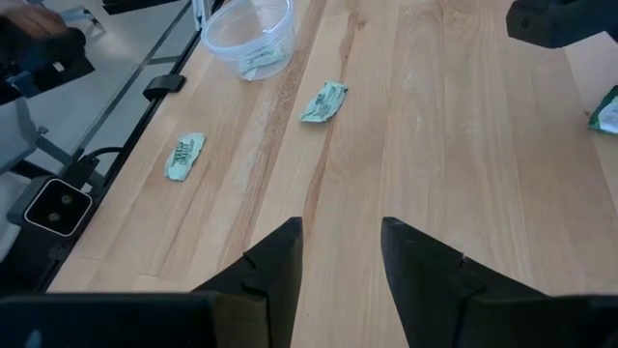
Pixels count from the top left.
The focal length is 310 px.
Straight-line range from the fingertips to the pale green sachet seen at (181, 159): 10 inches.
